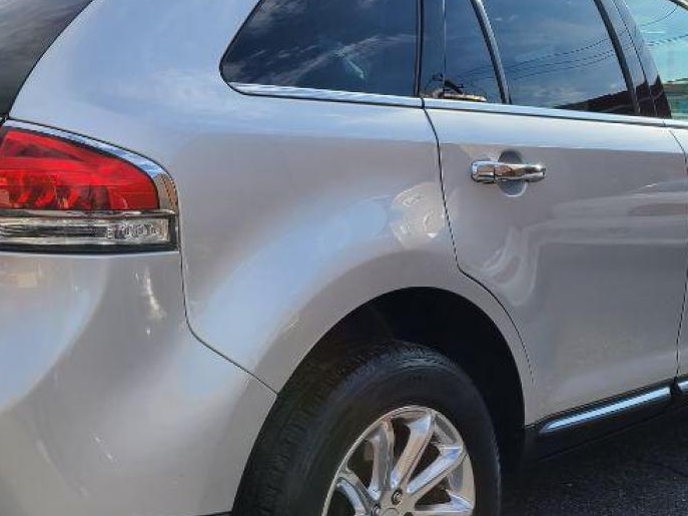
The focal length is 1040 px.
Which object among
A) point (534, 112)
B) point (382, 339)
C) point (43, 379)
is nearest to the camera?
point (43, 379)

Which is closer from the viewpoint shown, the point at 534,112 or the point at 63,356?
the point at 63,356

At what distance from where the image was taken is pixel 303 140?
210 centimetres

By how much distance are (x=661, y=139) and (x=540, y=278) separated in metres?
0.80

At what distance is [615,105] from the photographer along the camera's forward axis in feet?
10.3

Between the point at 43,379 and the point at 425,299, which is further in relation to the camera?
the point at 425,299

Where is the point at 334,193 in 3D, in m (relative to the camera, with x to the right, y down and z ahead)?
(-0.02, -0.13, 2.14)

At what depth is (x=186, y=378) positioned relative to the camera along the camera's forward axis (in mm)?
1847

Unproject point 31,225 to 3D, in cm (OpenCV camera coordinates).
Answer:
(-55, -6, 179)

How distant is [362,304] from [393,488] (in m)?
0.44

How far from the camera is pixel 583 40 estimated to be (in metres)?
3.15

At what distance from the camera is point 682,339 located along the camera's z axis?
3280 millimetres

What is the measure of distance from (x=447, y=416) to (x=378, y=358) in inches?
11.3

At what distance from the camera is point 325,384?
2112 mm

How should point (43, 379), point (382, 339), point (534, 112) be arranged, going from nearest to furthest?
point (43, 379) < point (382, 339) < point (534, 112)

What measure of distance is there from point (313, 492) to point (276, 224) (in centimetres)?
53

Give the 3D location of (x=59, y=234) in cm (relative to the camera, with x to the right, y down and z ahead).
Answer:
(-49, -4, 178)

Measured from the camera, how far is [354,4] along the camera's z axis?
7.94ft

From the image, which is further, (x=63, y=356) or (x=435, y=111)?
(x=435, y=111)

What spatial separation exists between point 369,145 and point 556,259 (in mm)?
719

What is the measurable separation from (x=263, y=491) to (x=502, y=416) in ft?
3.07

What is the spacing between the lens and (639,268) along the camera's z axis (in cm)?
302

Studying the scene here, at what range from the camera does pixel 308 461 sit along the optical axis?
2017 millimetres
